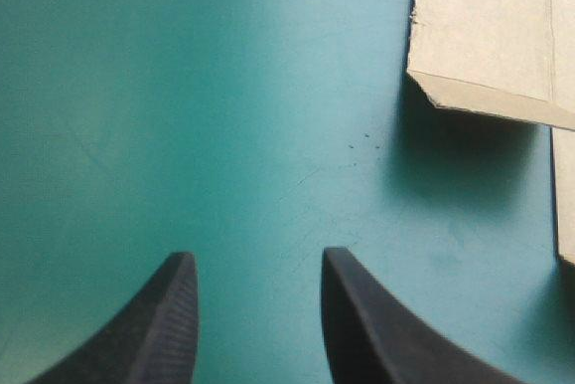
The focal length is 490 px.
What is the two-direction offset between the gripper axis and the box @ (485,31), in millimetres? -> Aligning the claw with the box @ (485,31) in the gripper's frame takes 160 millimetres right and 31 millimetres up.
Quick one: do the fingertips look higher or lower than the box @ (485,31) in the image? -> In the image, the fingertips appear lower than the box @ (485,31).
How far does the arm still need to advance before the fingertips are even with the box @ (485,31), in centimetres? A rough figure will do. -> In the gripper's forward direction, the gap from the tips to the box @ (485,31) measures 25 centimetres.
